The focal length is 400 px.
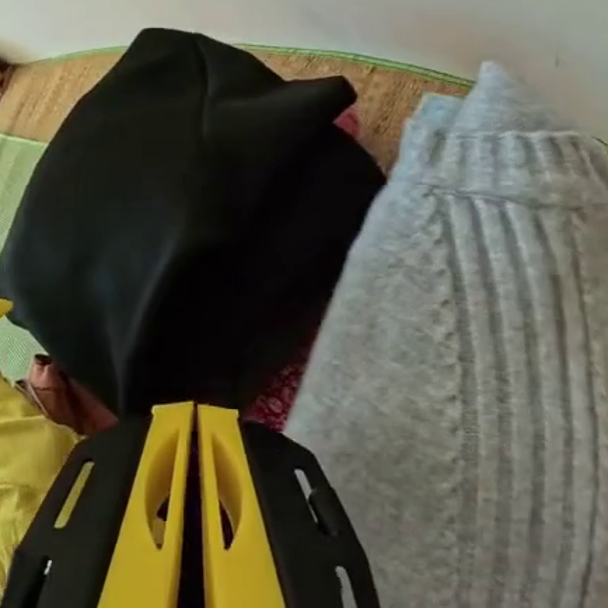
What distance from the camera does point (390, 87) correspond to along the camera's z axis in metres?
0.52

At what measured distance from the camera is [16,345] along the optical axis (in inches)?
25.50

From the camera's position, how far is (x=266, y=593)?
2.27 inches

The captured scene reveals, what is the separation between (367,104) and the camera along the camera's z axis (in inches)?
20.60

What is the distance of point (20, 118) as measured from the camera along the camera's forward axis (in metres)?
0.88

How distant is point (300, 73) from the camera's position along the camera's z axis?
570mm

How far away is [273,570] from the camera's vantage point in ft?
0.21

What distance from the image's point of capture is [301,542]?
0.229 feet
